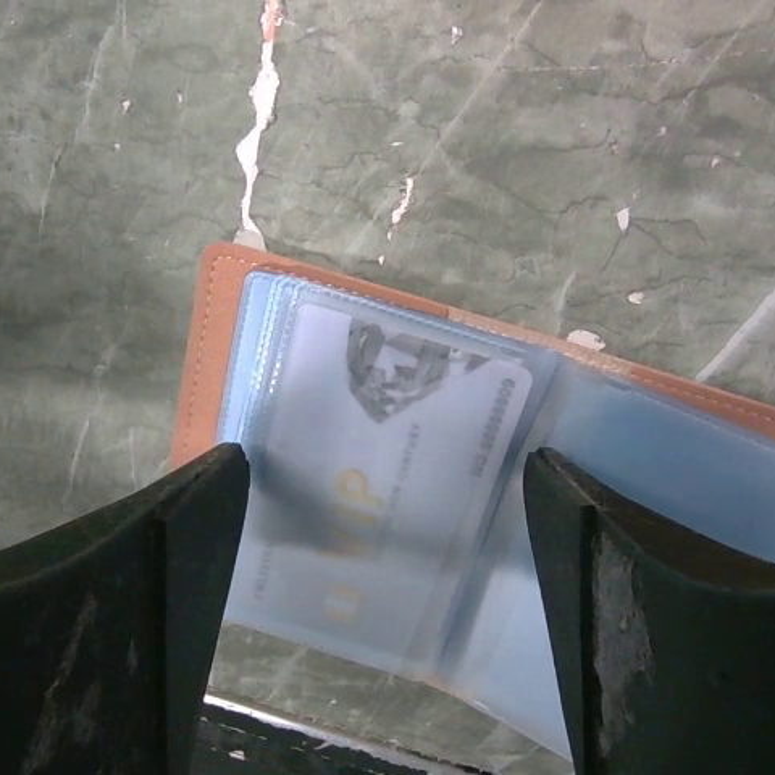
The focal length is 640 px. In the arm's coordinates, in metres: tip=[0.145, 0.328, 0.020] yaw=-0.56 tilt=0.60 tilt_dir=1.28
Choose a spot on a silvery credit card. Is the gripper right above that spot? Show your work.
Silvery credit card: pixel (378, 448)
Going straight down, the gripper lands at: (397, 454)
Error right in the picture: about -0.004 m
Error up in the picture: about 0.002 m
Picture right, in the arm's axes = (cos(yaw), sin(yaw)) = (cos(-0.56), sin(-0.56)) = (0.847, -0.531)
Picture up, in the arm's axes = (-sin(yaw), cos(yaw)) = (0.531, 0.847)
Move = error right * picture right + error up * picture up = -0.004 * (0.847, -0.531) + 0.002 * (0.531, 0.847) = (-0.002, 0.004) m
Target = tip + move = (0.145, 0.328) + (-0.002, 0.004) = (0.143, 0.332) m
Distance to move = sqrt((-0.002)^2 + 0.004^2) = 0.004 m
Lined up (within 0.02 m)? 0.004 < 0.02, so yes
